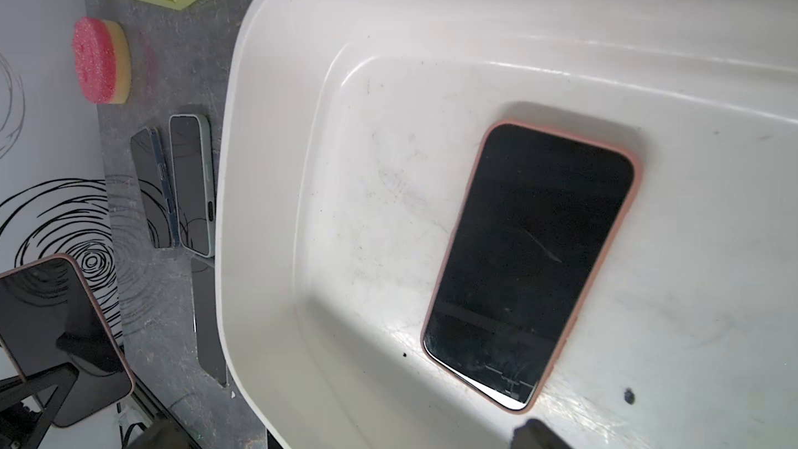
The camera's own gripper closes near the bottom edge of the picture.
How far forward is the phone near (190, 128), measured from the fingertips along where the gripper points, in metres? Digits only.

0.35

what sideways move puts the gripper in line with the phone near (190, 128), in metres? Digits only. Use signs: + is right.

-0.18

